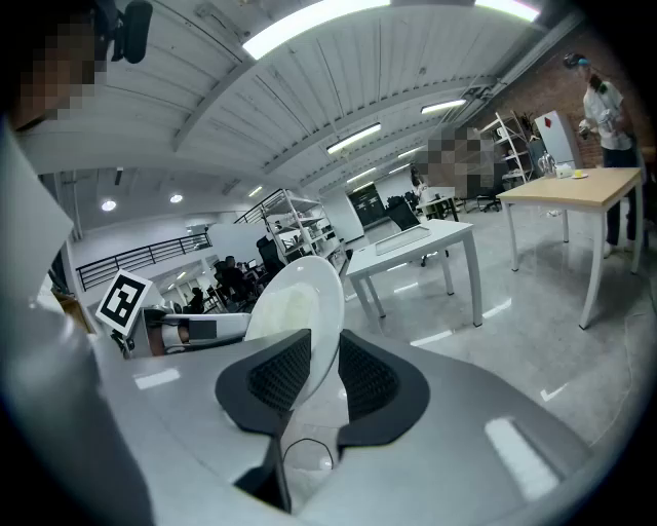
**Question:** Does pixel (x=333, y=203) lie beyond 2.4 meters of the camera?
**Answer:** yes

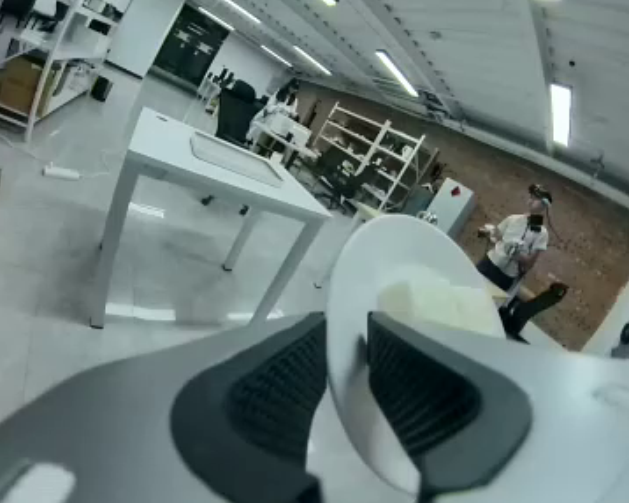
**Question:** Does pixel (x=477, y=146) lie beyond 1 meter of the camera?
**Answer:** yes

